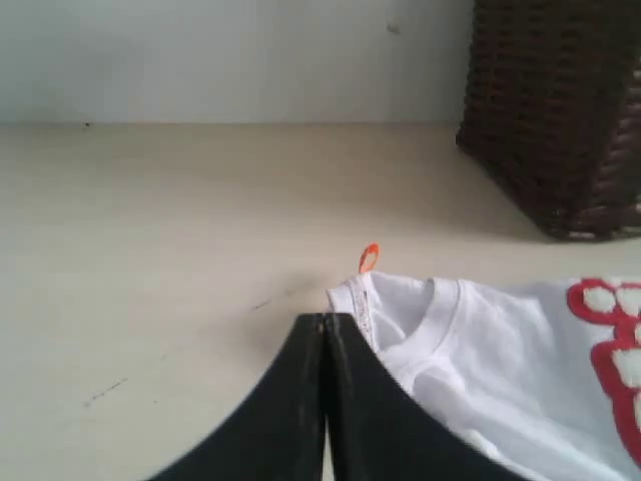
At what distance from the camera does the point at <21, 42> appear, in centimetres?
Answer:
About 57.3 centimetres from the camera.
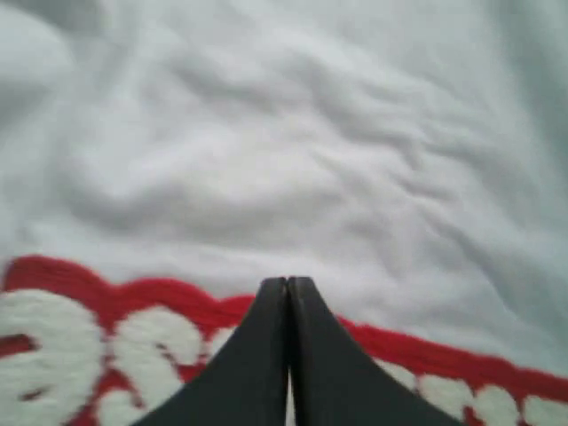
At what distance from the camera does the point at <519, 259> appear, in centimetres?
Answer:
About 19.6 centimetres from the camera.
